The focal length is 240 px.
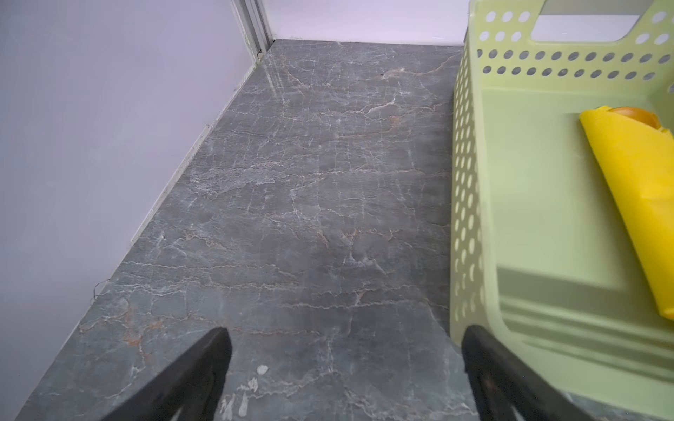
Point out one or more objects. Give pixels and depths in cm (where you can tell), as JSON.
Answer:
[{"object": "orange utensil", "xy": [634, 113]}, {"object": "counter", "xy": [310, 182], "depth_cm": 24.1}, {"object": "rolled napkin", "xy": [634, 189]}, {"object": "green basket", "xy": [467, 182]}]

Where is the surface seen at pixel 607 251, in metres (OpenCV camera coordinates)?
(0.199, 0.031, 0.177)

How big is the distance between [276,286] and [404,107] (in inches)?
9.02

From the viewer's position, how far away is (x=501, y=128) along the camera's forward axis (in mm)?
241

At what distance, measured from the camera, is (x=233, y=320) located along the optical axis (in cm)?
18.4

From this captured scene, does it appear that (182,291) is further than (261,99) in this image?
No

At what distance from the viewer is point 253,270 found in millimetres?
202

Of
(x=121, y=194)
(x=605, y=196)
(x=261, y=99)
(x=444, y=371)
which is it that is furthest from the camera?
(x=261, y=99)

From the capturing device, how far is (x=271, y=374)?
0.16 metres

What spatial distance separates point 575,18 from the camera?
0.996 feet

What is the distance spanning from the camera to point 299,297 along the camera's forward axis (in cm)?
18.7

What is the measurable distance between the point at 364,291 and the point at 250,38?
42.1 centimetres

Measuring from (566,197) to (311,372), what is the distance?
24.2 cm

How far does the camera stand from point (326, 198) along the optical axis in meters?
0.23

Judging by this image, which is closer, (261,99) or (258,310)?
(258,310)

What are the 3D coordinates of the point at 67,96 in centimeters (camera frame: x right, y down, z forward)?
(-22.8, -8.6, 19.6)

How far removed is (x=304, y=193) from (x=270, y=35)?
33.5cm

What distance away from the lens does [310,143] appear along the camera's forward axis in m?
0.27
